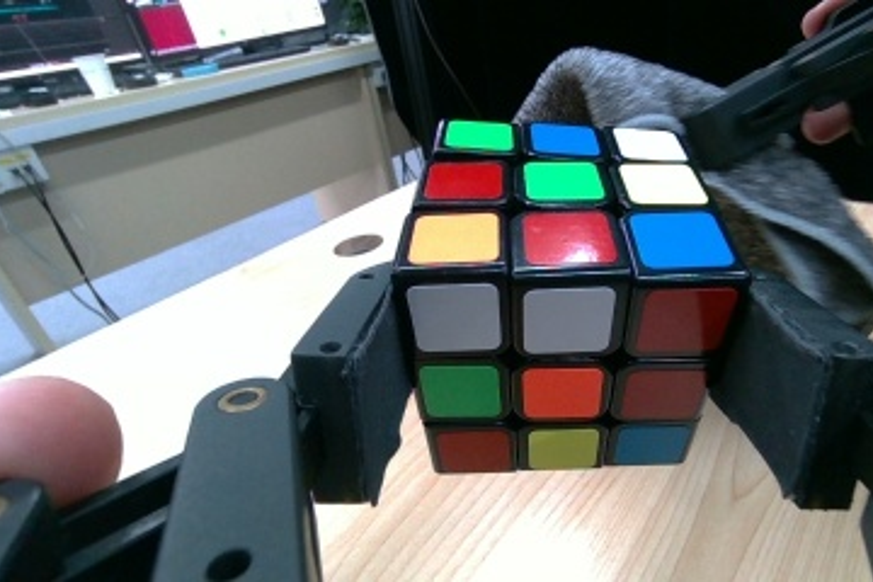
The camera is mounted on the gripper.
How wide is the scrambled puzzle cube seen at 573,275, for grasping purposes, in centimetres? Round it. 6
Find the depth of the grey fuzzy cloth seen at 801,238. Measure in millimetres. 196
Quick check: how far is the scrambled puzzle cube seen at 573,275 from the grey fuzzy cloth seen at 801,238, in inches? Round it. 6
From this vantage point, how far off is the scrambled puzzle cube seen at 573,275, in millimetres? 84
